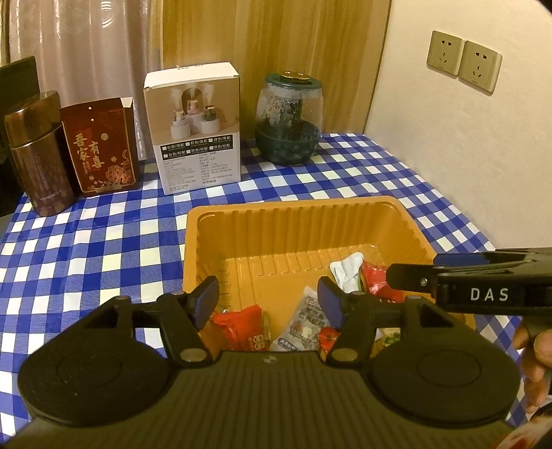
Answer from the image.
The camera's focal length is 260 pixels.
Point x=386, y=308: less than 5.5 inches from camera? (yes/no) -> yes
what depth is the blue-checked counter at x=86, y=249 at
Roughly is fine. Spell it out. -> eleven inches
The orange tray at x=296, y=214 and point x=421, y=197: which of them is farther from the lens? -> point x=421, y=197
